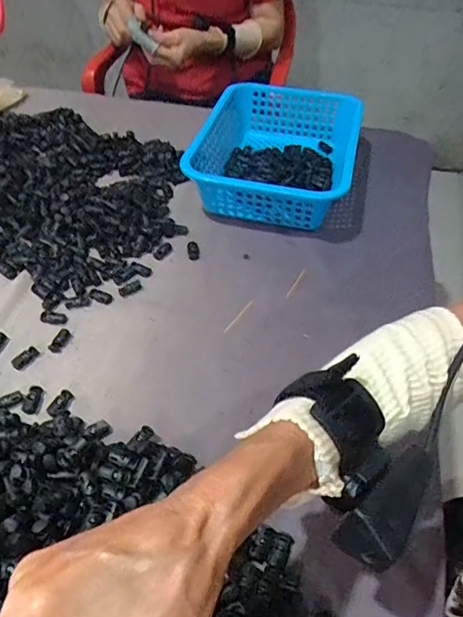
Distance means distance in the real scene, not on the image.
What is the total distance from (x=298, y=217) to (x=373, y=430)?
1.382ft

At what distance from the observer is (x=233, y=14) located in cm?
107.4

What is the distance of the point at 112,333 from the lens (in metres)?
0.534

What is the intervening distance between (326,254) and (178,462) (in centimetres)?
34.1

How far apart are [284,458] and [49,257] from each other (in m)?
0.468

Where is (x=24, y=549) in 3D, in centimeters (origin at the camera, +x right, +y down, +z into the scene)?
(-14.9, 17.4, 34.7)

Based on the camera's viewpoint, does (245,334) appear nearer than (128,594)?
No

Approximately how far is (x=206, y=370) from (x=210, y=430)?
0.221ft

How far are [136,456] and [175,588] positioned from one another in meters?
0.248

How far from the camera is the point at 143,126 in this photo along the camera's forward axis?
35.60 inches

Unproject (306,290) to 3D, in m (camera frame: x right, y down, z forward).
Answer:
(0.091, -0.022, 0.580)

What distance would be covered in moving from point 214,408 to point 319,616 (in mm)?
193

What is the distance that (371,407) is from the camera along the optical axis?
259 millimetres

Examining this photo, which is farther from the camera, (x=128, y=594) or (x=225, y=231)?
(x=225, y=231)

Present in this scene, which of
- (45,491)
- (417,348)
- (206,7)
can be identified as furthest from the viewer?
(206,7)

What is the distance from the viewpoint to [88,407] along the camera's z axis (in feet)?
1.549

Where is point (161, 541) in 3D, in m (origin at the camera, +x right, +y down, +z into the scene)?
(-0.027, 0.090, 0.185)

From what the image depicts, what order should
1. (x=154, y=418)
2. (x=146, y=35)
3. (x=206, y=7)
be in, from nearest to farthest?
(x=154, y=418) → (x=146, y=35) → (x=206, y=7)

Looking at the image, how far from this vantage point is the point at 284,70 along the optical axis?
112.3cm

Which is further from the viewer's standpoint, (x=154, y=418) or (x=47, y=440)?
(x=154, y=418)

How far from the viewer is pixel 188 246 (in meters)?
0.627

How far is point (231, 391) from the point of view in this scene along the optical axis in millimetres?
486

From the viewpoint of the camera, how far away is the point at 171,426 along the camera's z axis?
1.514ft
